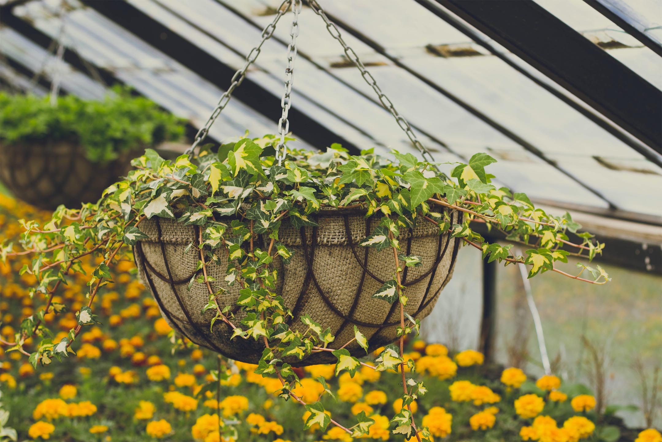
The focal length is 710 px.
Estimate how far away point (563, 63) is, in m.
1.188
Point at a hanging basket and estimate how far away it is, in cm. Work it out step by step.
Position in the image: (300, 281)
Edge pixels: (147, 284), (451, 273)
Size in the image = √((451 − 147)² + (284 − 273)²) = 304 px
Physical size ≈ 36.0 cm
Distance from the camera = focal length × physical size ÷ size in the image = 710 × 36.0 ÷ 304 = 84.1 cm
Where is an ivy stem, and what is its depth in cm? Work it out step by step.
Position in the image: (523, 262)
Edge pixels: (423, 216), (600, 285)
Size in the image = √((600 − 423)² + (285 − 216)²) = 190 px
Physical size ≈ 23.4 cm
Distance from the camera = focal length × physical size ÷ size in the image = 710 × 23.4 ÷ 190 = 87.4 cm
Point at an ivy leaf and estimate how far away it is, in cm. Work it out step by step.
Position in the image: (473, 168)
Edge pixels: (454, 177), (493, 158)
Size in the image = √((493 − 454)² + (177 − 158)²) = 43 px
Physical size ≈ 5.1 cm
Distance from the camera = focal length × physical size ÷ size in the image = 710 × 5.1 ÷ 43 = 84.2 cm
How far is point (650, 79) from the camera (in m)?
1.214
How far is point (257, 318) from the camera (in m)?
0.786
